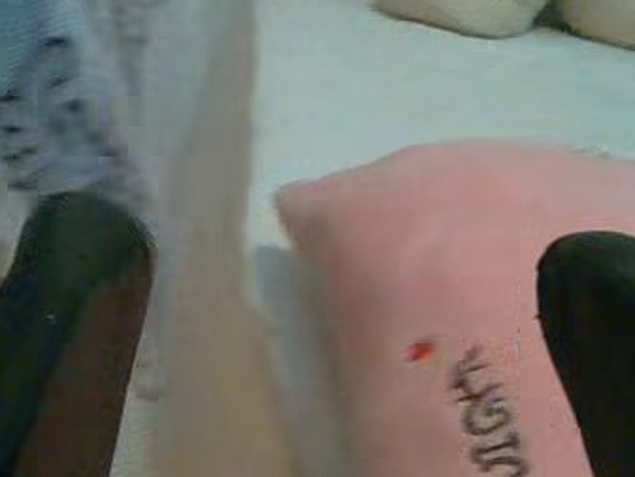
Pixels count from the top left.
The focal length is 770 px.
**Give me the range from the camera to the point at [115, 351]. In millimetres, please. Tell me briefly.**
Maybe 87 millimeters.

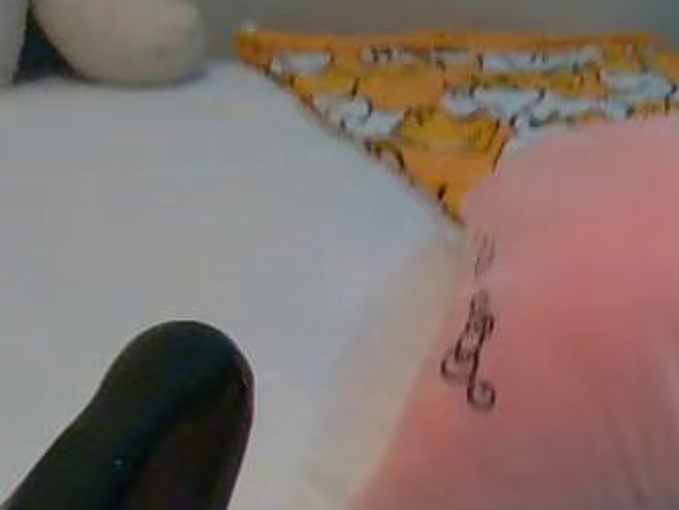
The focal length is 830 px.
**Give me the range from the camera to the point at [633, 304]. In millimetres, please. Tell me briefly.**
Maybe 305 millimeters.

